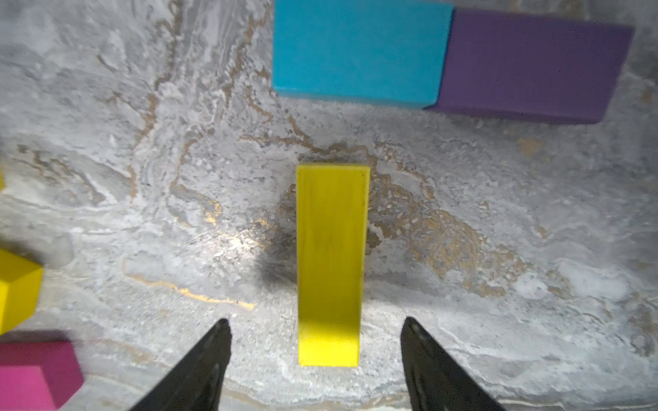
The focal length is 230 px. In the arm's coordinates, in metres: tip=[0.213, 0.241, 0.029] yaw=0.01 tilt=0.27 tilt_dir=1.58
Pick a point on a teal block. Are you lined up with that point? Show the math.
Teal block: at (359, 53)
Going straight down, the gripper lands at: (321, 324)
Gap right in the image ≈ 0.012 m
Gap up in the image ≈ 0.100 m
Image right, in the arm's axes = (cos(yaw), sin(yaw)) = (cos(0.01), sin(0.01)) = (1.000, 0.010)
Image up, in the arm's axes = (-sin(yaw), cos(yaw)) = (-0.010, 1.000)
Move = gap right × image right + gap up × image up = 0.012 × (1.000, 0.010) + 0.100 × (-0.010, 1.000) = (0.011, 0.100) m
Target = tip + move = (0.213, 0.241) + (0.011, 0.100) = (0.224, 0.341) m
Length of the move = √(0.011² + 0.100²) = 0.101 m
Lined up (within 0.02 m)? 0.101 ≥ 0.02, so no
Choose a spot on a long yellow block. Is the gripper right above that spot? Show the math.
Long yellow block: at (331, 263)
Going straight down, the gripper lands at: (321, 324)
Gap right in the image ≈ 0.003 m
Gap up in the image ≈ 0.027 m
Image right, in the arm's axes = (cos(yaw), sin(yaw)) = (cos(0.01), sin(0.01)) = (1.000, 0.010)
Image up, in the arm's axes = (-sin(yaw), cos(yaw)) = (-0.010, 1.000)
Move = gap right × image right + gap up × image up = 0.003 × (1.000, 0.010) + 0.027 × (-0.010, 1.000) = (0.003, 0.027) m
Target = tip + move = (0.213, 0.241) + (0.003, 0.027) = (0.216, 0.268) m
Length of the move = √(0.003² + 0.027²) = 0.027 m
Lined up (within 0.02 m)? 0.027 ≥ 0.02, so no
